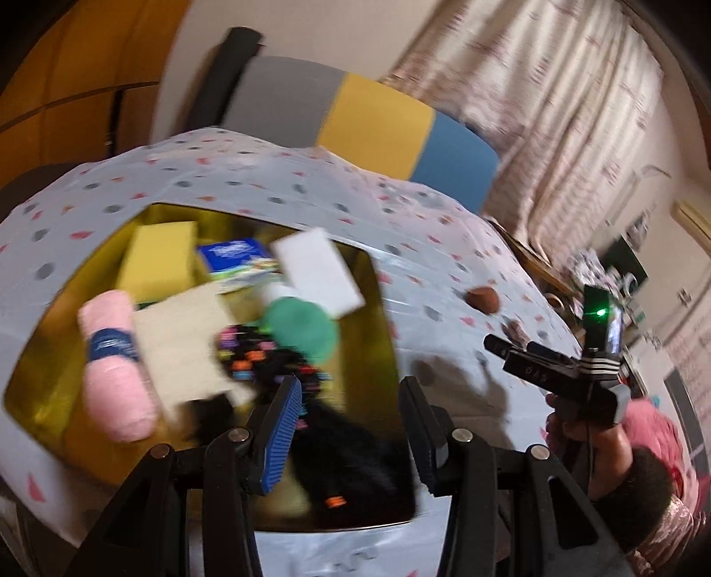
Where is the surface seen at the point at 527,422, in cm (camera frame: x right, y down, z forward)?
(24.7, 15.6, 29.8)

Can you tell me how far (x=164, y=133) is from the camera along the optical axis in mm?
923

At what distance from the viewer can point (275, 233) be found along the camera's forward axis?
0.951 ft

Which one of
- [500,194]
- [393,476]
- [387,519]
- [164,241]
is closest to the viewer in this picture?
[387,519]

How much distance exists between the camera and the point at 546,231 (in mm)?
1194

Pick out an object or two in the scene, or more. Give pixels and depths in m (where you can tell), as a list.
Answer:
- green bottle (302, 329): 0.210 m
- blue tissue pack (236, 262): 0.243 m
- white sponge block (318, 278): 0.263 m
- patterned tabletop (249, 178): 0.473 m
- pink rolled towel (113, 364)
- gold tray (378, 313): 0.257 m

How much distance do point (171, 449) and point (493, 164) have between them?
135.8 cm

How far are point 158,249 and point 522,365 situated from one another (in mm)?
352

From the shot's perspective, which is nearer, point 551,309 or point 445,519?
point 445,519

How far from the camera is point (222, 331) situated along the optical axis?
0.635 ft

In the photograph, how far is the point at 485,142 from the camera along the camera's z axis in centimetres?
95.3

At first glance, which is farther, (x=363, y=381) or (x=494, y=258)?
(x=494, y=258)

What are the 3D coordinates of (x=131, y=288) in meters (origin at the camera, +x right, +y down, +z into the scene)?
(-0.187, -0.019, 0.180)

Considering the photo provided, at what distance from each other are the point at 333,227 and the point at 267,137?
2.210 ft

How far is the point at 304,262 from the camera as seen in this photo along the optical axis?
0.870 ft

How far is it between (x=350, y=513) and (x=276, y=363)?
10.9cm

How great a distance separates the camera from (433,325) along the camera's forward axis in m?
0.357

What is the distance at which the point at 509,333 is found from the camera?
0.458 meters
